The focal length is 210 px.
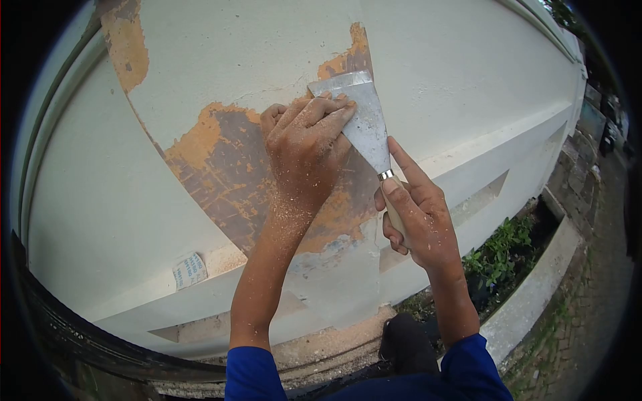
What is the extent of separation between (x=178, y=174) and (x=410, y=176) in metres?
0.264

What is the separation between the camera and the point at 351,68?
0.193 meters

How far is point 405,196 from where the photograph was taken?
180 millimetres

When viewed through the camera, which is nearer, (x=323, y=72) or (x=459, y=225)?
(x=323, y=72)

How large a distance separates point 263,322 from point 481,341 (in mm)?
356

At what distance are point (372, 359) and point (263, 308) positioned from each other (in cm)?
110.7

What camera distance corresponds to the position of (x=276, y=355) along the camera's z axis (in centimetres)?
103.9

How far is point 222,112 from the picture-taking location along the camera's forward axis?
0.586 ft

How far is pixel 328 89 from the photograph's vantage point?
19.4cm

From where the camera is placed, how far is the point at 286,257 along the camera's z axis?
23.4 cm

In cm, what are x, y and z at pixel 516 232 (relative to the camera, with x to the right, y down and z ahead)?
(236.3, 28.7, 172.1)

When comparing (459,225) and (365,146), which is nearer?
(365,146)

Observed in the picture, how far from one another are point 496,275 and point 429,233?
192.5cm

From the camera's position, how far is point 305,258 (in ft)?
1.378

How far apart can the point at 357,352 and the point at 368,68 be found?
1.292 metres

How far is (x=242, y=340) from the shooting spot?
23.9 cm

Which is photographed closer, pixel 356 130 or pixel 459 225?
pixel 356 130

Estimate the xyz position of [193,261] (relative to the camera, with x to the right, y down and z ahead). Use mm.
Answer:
(-291, 115, 371)

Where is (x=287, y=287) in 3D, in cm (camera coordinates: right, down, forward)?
(-9.9, 19.8, 48.8)

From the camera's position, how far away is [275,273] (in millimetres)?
241

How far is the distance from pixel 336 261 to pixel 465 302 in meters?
0.315
